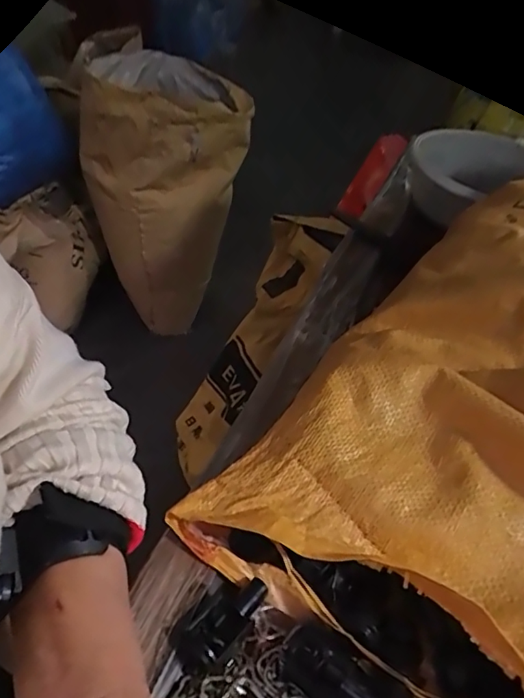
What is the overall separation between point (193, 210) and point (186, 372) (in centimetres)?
46.4

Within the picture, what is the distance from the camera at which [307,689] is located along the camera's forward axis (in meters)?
0.27

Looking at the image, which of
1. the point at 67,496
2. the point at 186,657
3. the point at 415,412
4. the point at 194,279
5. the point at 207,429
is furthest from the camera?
the point at 194,279

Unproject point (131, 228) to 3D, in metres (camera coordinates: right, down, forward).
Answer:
(-0.333, -0.308, 1.310)

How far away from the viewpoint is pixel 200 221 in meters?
1.36

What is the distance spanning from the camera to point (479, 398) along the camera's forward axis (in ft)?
1.02

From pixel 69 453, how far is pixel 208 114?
44.01 inches

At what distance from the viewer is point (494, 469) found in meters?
0.29

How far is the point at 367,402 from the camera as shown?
1.095 ft

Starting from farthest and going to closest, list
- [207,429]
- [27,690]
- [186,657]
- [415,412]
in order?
[207,429] > [415,412] > [186,657] > [27,690]

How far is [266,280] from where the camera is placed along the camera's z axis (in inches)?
40.32

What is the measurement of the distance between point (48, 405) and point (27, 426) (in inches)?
0.61

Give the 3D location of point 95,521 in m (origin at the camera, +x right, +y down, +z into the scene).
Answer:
(-0.082, 0.085, 0.253)

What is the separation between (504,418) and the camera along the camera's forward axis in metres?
0.29

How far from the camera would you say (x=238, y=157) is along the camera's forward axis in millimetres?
1349

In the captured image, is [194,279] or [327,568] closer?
[327,568]

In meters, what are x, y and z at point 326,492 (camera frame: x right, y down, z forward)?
(0.039, 0.086, 0.309)

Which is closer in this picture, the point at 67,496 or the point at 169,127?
the point at 67,496

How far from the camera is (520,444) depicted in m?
0.28

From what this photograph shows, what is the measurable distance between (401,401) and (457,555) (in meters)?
0.10

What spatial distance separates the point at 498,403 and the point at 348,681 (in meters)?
0.17

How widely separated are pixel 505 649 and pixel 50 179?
156.4 cm

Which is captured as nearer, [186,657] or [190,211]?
[186,657]
